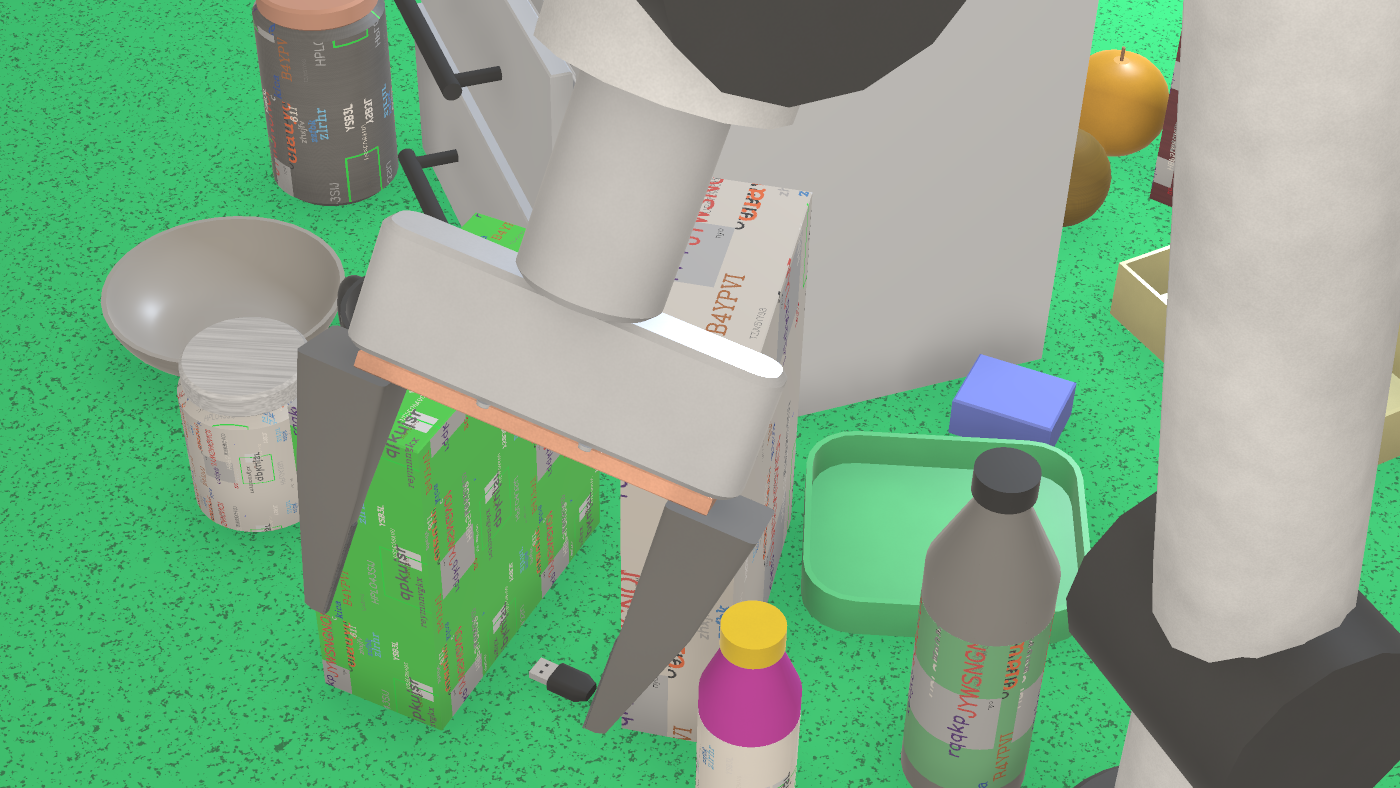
Prompt: Assess if the bottle seen at (982, 634) is at a larger distance from the camera than the block seen at (1011, 403).
Response: no

Prompt: I want to know how far the bowl seen at (218, 283) is from the camera. Use a full sentence.
Response: The depth at the bowl seen at (218, 283) is 137.0 cm.

Prompt: From this vantage point, how far off is the jar seen at (241, 421)? Use a full sentence.
Response: Looking through the camera, the jar seen at (241, 421) is about 115.8 cm away.

Prompt: What's the distance to the surface at (1299, 150) from the camera position? Use a full sentence.
Response: By my estimate, the surface at (1299, 150) is 68.0 cm from the camera.

Prompt: At what distance from the camera does the surface at (997, 412) appear? Use a full sentence.
Response: From the lens, the surface at (997, 412) is about 126.4 cm away.

Prompt: Camera distance of the surface at (753, 724)? Use a full sentence.
Response: The depth at the surface at (753, 724) is 99.0 cm.

